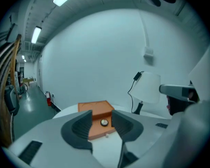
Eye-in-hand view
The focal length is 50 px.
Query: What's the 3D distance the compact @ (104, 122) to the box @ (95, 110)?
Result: About 0.094 m
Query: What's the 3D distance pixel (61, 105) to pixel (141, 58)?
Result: About 1.678 m
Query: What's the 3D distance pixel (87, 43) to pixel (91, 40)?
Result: About 0.067 m
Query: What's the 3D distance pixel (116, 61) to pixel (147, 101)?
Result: About 0.418 m
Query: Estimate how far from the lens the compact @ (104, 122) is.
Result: About 0.277 m
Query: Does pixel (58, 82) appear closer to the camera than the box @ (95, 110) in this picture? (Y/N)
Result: N
